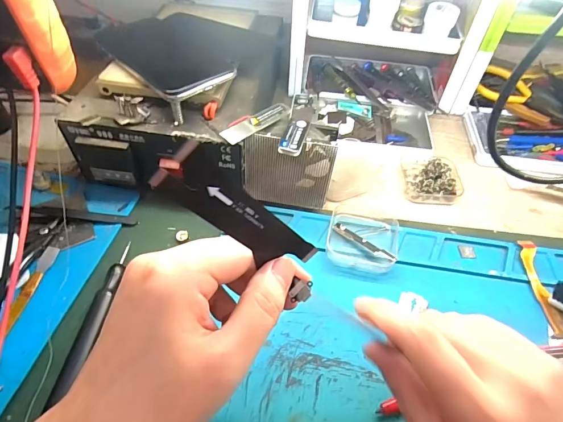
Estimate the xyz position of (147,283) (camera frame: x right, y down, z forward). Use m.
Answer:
(-0.058, 0.032, 0.155)

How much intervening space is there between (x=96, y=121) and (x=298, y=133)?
173 millimetres

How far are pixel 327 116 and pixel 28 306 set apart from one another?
0.375 meters

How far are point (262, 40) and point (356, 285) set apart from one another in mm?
305

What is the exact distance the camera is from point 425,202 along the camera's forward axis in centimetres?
38.3

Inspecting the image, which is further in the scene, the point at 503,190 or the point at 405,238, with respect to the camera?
the point at 503,190

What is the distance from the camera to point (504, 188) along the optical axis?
399mm

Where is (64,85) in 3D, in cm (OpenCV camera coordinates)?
(-15.3, -8.8, 25.0)

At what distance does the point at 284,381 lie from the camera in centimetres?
25.9

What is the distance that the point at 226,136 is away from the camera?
29.7 cm

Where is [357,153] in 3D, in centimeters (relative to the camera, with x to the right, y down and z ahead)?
(8.6, -6.5, 40.2)

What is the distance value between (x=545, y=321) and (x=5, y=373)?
0.417m

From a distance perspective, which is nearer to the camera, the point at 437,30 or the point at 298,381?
the point at 298,381

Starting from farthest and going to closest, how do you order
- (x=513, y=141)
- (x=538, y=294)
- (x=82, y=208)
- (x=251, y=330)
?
(x=513, y=141), (x=82, y=208), (x=538, y=294), (x=251, y=330)

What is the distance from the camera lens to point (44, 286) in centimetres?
29.8

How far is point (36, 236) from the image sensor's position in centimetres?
31.7

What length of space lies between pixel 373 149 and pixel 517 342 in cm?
25.8

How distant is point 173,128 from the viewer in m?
0.305

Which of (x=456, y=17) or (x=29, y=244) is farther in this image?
(x=456, y=17)

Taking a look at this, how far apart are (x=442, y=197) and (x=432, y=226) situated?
0.045 metres

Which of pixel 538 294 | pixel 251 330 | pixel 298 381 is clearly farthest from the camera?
pixel 538 294

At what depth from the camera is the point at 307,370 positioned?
0.870ft

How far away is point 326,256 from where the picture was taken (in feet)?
1.056
